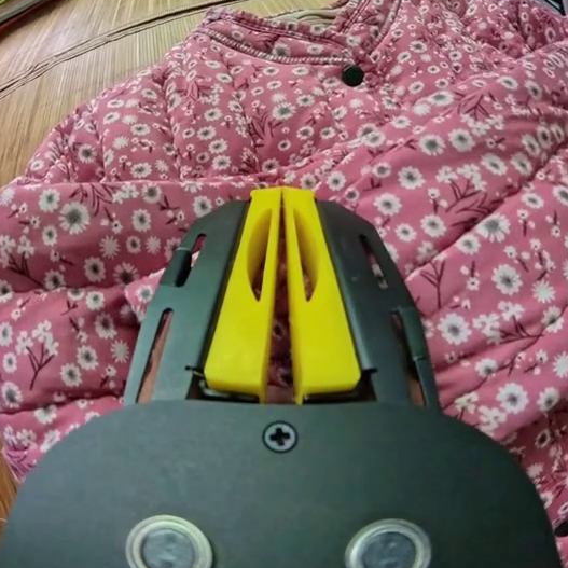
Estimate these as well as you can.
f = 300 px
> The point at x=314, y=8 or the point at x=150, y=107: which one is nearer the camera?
point at x=150, y=107
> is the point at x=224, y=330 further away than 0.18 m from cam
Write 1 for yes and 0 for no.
0
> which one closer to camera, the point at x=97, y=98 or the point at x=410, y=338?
point at x=410, y=338
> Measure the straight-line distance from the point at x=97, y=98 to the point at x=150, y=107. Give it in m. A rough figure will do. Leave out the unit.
0.05
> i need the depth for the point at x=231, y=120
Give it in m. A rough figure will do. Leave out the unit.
0.14
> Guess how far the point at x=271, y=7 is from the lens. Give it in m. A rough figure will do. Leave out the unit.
0.20
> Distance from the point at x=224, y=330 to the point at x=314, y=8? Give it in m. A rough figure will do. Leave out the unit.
0.29
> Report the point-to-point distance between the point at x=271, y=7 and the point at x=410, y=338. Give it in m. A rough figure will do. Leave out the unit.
0.30
